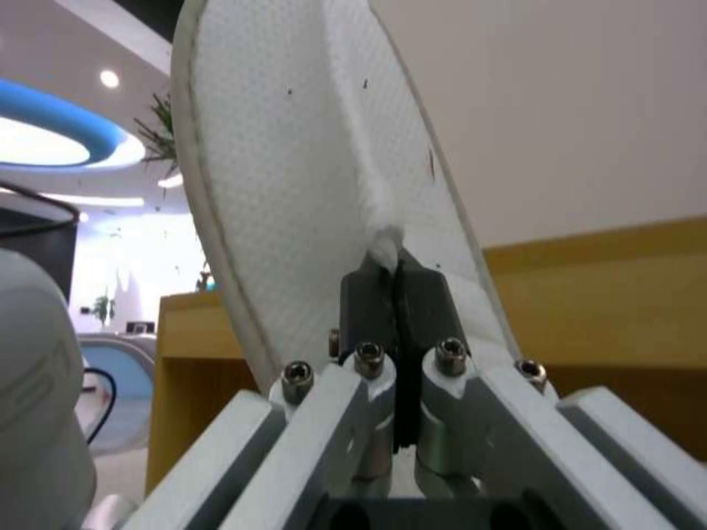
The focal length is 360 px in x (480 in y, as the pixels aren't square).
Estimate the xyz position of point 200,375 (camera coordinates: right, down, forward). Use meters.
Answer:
(-0.338, 0.183, 0.784)

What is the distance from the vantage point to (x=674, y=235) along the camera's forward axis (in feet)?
1.008

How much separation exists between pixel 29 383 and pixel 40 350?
0.020 m

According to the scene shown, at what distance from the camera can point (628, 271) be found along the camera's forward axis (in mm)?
323

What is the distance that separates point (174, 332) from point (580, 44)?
1061mm

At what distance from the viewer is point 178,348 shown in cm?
71.6

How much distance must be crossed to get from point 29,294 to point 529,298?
43.7 cm

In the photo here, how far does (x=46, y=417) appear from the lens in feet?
0.954

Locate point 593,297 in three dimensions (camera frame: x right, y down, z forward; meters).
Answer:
(0.224, 0.023, 0.335)

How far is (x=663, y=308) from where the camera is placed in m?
0.307

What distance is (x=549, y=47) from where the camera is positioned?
89.6 centimetres

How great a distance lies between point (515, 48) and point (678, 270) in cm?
76.5

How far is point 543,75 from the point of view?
89.9cm

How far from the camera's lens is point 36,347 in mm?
276

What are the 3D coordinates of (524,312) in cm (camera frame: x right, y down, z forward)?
(17.3, 3.6, 36.5)

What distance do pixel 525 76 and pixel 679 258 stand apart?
0.727 meters

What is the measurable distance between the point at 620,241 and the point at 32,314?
0.495 meters

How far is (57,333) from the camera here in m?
0.294
